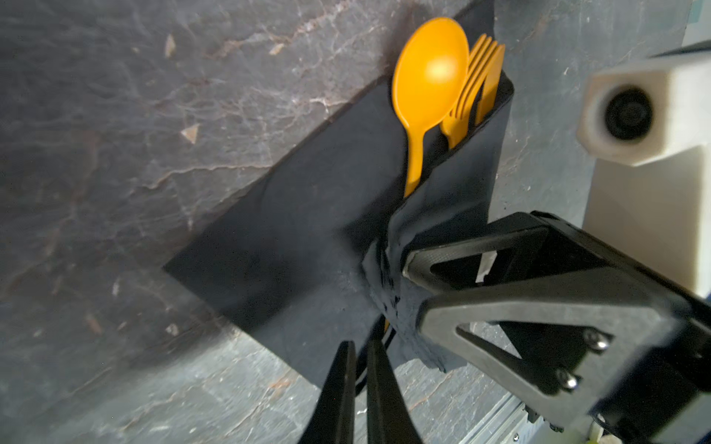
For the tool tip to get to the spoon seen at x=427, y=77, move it 1in right, 4in up and 3in forward.
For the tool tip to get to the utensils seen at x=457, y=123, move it 2in right, 3in up and 3in forward.
